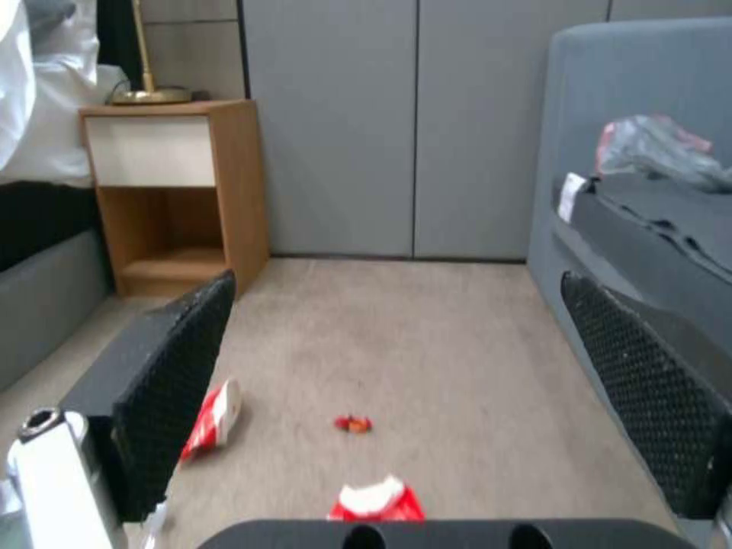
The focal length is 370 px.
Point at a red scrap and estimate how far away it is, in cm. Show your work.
Position in the image: (353, 422)
Edge pixels: (334, 421), (372, 427)
Span in the image = √((372 − 334)² + (427 − 421)²) = 38 px
Physical span ≈ 7.8 cm
Distance from the camera = focal length × physical span / span in the image = 370 × 7.8 / 38 = 75.9 cm
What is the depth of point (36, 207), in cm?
90.9
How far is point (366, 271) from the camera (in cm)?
132.2
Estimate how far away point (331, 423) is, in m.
0.756
